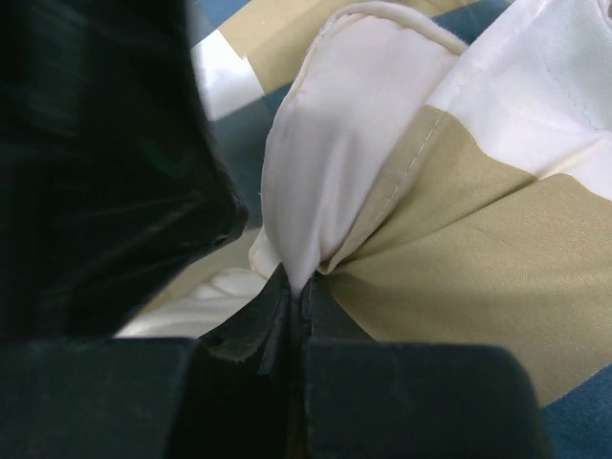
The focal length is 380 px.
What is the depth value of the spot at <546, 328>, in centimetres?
10.6 cm
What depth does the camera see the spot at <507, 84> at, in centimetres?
11.5 cm
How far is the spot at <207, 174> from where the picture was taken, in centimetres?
9.7 cm
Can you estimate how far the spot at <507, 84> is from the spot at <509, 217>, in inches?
1.6 in
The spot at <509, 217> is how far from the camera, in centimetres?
11.0 cm
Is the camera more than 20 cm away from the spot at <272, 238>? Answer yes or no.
No
